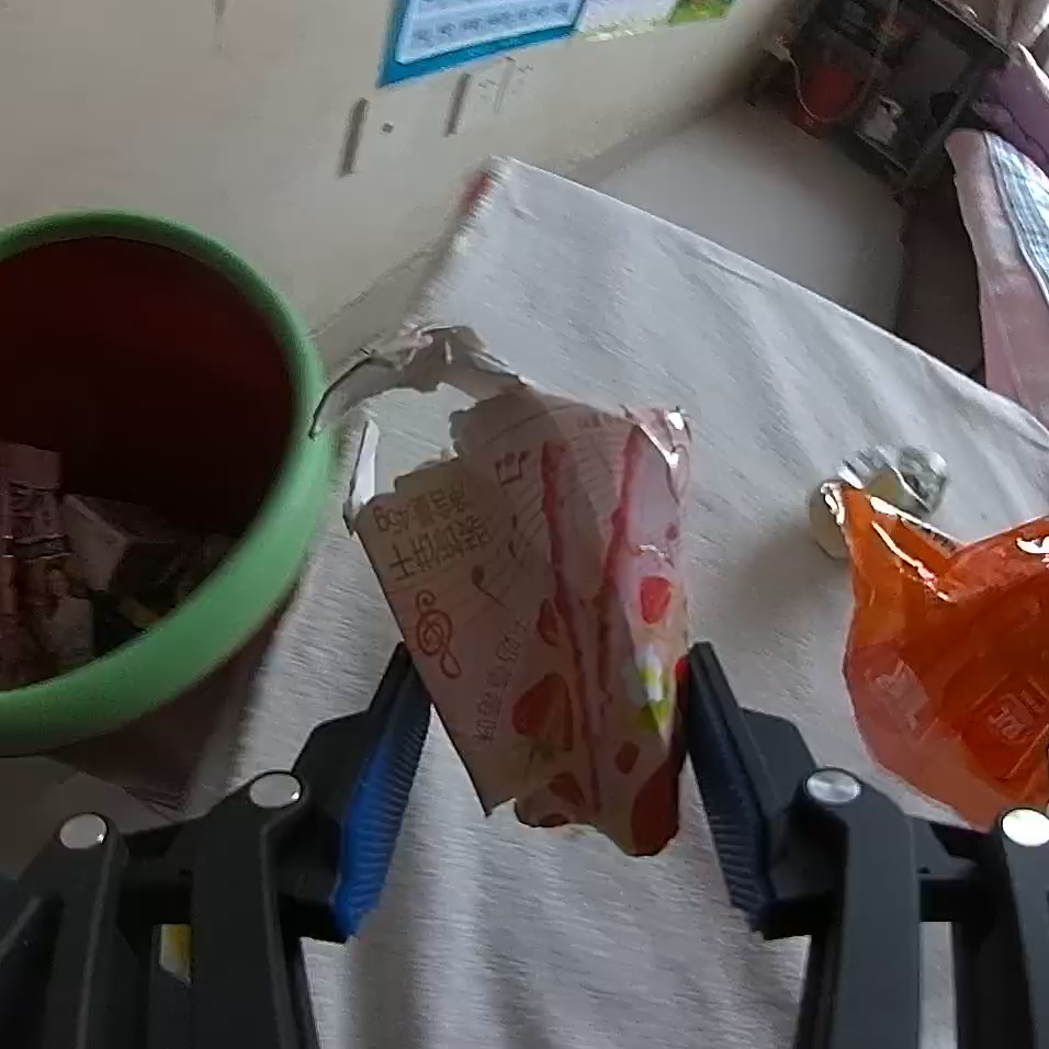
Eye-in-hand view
(1) Locate the green-rimmed bin with one point.
Solution: (64, 506)
(2) Can you see a torn pink wrapper?
Solution: yes
